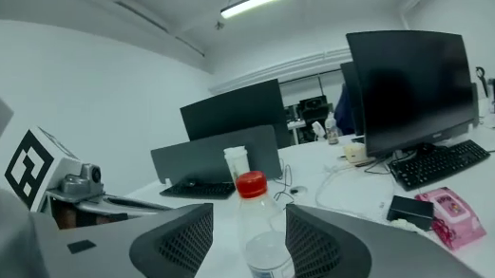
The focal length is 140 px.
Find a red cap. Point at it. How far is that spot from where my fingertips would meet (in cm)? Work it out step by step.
Where the fingertips would meet: at (243, 202), depth ≈ 10.7 cm
Red cap: at (251, 184), depth ≈ 13.3 cm
Forward = object depth - fingertip depth = 13.3 - 10.7 = 2.6 cm
Right of the fingertips ≈ 0.6 cm
Down from the fingertips ≈ -0.5 cm
Total distance = √(forward² + right² + down²) = √(2.6² + 0.6² + (-0.5)²) = 2.7 cm
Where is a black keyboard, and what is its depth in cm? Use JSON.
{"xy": [188, 189], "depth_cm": 67.5}
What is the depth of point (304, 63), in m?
2.734
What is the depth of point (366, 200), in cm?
31.9
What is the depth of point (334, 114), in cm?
111.3
